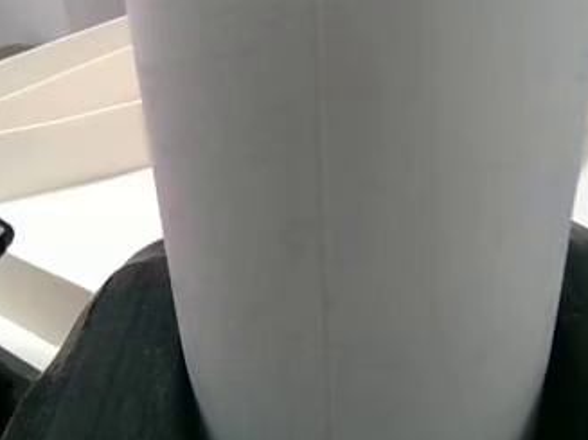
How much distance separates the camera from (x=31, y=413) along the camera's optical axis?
6.1 cm

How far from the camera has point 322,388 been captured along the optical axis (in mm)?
59

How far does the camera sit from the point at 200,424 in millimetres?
67

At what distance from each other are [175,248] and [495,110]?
2.8cm

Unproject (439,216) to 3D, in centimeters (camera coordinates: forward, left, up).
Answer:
(5.4, -1.1, 0.0)

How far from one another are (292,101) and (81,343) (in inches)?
1.24

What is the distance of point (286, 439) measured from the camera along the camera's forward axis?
0.062m

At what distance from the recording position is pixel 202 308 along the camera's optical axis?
6.1 cm

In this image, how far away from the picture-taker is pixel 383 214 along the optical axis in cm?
5.3

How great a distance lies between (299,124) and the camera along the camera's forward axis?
2.06 inches

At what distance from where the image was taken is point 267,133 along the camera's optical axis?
0.174 ft

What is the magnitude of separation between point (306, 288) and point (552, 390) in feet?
0.087

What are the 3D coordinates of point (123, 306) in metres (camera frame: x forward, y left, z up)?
(0.068, 0.016, -0.008)

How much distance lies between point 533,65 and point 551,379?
30 millimetres

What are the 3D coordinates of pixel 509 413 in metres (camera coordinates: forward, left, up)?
(0.063, -0.018, -0.017)

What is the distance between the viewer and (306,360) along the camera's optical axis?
5.8 centimetres
